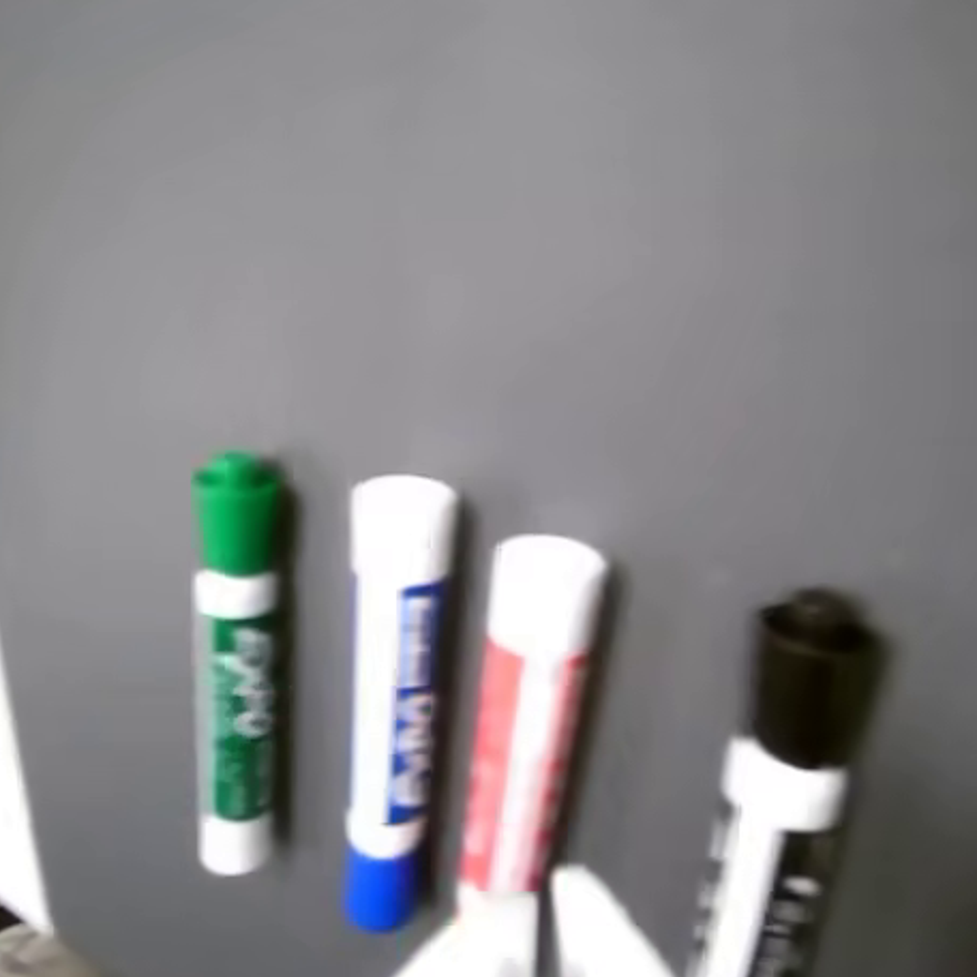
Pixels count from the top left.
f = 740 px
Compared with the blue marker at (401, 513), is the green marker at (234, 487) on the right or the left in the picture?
left
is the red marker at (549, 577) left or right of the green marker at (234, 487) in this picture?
right
